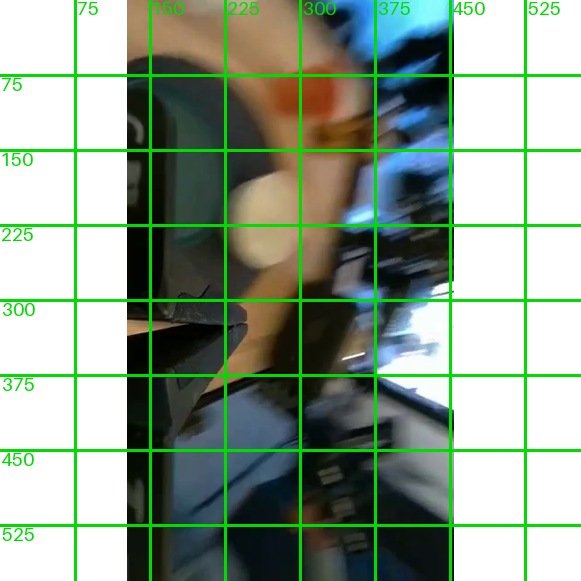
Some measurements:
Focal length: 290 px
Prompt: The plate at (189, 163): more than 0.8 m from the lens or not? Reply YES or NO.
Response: NO

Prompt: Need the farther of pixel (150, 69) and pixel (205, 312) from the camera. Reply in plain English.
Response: Of the two, pixel (150, 69) and pixel (205, 312), the farther is pixel (150, 69).

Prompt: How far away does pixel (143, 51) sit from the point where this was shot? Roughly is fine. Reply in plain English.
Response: The camera sees pixel (143, 51) at a depth of 0.34 m.

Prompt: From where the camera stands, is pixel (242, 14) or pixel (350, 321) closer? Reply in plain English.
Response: In this photo, of pixel (242, 14) and pixel (350, 321), the one closer to the camera is pixel (242, 14).

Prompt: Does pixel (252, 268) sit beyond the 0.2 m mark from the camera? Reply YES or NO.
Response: YES

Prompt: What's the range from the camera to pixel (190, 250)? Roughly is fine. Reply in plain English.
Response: The camera is separated from pixel (190, 250) by 0.46 m.

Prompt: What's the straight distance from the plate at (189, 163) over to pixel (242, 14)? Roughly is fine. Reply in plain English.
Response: The direct distance between the plate at (189, 163) and pixel (242, 14) works out to 0.23 m.

